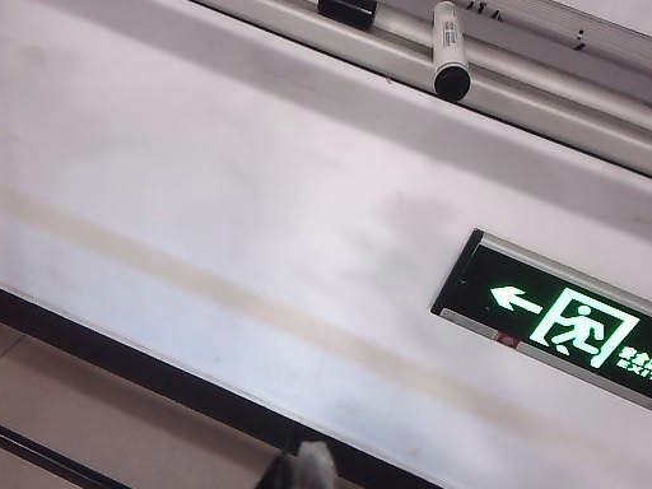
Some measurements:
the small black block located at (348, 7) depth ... 13.1 in
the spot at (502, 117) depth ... 11.6 in
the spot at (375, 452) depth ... 44.5 in
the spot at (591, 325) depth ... 31.0 in
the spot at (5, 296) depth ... 48.9 in
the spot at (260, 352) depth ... 42.2 in
